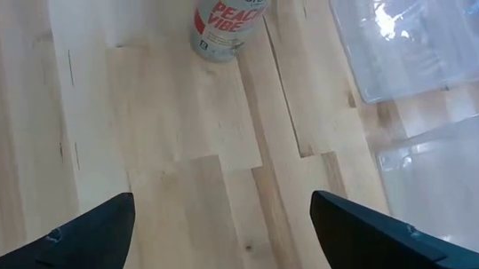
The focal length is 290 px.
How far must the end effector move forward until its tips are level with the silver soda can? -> 17.8 centimeters
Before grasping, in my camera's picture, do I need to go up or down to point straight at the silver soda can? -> up
